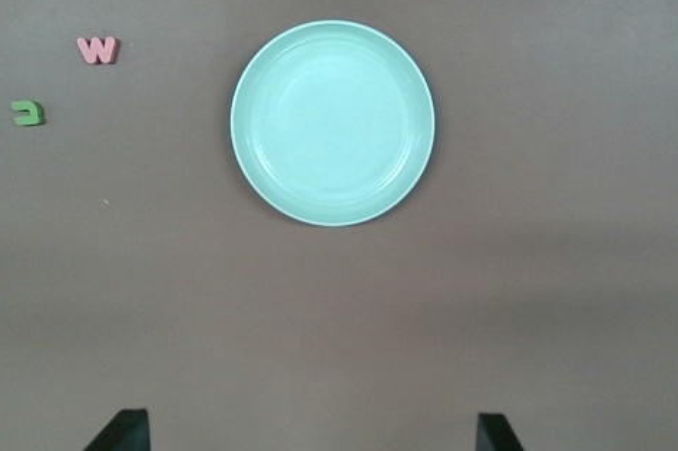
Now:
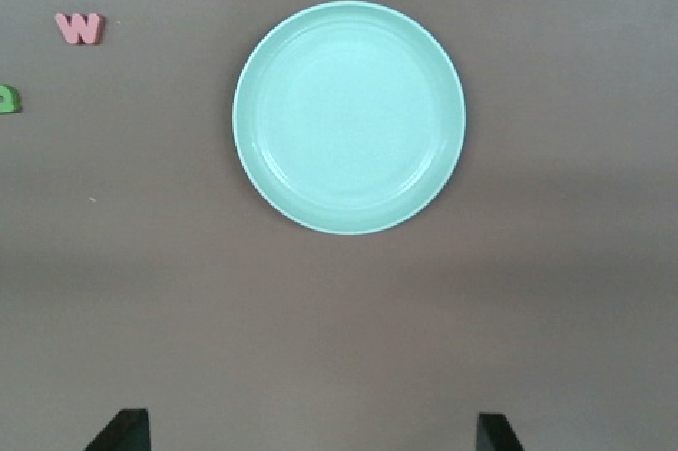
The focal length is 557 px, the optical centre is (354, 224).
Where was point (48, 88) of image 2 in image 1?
[68, 102]
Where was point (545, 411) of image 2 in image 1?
[525, 395]
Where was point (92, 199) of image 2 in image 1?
[105, 201]
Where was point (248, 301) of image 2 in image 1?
[246, 293]
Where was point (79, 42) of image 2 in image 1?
[97, 62]
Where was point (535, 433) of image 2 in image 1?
[517, 416]
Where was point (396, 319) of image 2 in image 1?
[382, 308]
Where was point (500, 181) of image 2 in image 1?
[471, 177]
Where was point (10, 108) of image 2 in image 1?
[35, 120]
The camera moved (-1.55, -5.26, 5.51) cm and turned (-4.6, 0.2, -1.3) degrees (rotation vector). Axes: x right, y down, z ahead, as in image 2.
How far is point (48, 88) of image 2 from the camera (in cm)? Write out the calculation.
Same point in image 1: (68, 102)
Lens distortion: small
With the camera's turn undone = (68, 102) rotated by (4.6, -0.2, 1.3) degrees = (63, 47)
Shift in y = 47 - 88 = -41 px
Pixels from centre = 47 - 224 = -177 px
Depth = (focal length * move down - pixels from centre * move ahead) / shift = (557 * (-5.26) - (-177) * 5.51) / (-41) = (-2929.82 - (-975.27)) / (-41) = -1954.55 / (-41) = 47.7 cm
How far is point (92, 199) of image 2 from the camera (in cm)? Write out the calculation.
Same point in image 1: (105, 201)
Lens distortion: small
With the camera's turn undone = (105, 201) rotated by (4.6, -0.2, 1.3) degrees = (102, 150)
Shift in y = 150 - 199 = -49 px
Pixels from centre = 150 - 224 = -74 px
Depth = (focal length * move down - pixels from centre * move ahead) / shift = (557 * (-5.26) - (-74) * 5.51) / (-49) = (-2929.82 - (-407.74)) / (-49) = -2522.08 / (-49) = 51.5 cm
